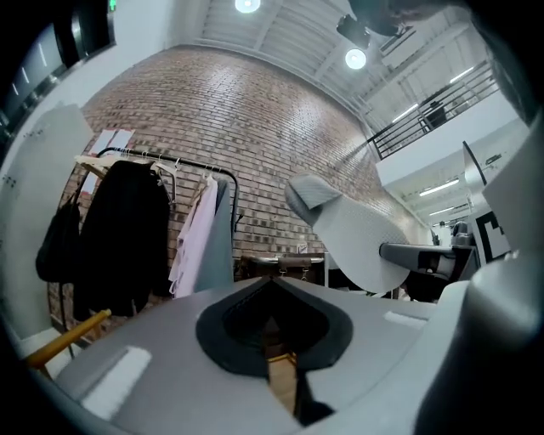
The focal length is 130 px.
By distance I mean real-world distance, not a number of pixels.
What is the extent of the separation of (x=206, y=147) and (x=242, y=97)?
1003 mm

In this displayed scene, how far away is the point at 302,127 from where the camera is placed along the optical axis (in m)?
1.54

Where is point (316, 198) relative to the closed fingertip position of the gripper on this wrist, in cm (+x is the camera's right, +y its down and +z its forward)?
(7.8, -8.5, 12.8)

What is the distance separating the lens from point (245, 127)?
1136 mm

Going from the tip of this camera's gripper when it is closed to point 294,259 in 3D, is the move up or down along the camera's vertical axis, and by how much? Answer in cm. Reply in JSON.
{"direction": "down", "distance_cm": 12.4}

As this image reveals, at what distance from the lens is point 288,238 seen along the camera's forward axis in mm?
1020

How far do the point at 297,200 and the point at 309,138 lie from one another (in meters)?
1.68

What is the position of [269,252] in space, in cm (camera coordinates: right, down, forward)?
(-2.0, 27.9, 92.2)

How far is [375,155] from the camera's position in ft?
9.11

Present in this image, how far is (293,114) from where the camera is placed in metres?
1.57

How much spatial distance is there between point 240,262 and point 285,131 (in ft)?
4.82

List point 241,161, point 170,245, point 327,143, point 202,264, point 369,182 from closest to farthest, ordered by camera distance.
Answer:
point 202,264
point 170,245
point 241,161
point 327,143
point 369,182

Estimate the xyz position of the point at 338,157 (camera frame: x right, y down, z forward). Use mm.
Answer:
(1014, -871, 1720)

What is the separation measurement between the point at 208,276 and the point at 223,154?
955 mm

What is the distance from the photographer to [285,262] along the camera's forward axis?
47.2cm

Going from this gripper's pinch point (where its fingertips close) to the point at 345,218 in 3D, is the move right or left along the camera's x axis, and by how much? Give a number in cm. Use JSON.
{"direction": "right", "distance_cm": 12.2}

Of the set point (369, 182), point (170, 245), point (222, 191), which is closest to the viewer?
point (222, 191)

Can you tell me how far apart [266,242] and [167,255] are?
66.7cm

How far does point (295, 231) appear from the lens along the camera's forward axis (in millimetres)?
1064

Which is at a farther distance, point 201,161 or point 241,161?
point 241,161

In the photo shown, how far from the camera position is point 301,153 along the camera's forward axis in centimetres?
136.5

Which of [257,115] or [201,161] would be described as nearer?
[201,161]

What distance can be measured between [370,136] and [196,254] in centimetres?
525.8

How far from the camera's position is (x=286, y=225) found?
104.0 cm

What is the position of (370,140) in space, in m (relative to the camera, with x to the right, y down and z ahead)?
(2.725, -2.065, 2.740)

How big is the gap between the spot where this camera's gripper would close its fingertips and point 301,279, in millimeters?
452

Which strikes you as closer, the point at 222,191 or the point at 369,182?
the point at 222,191
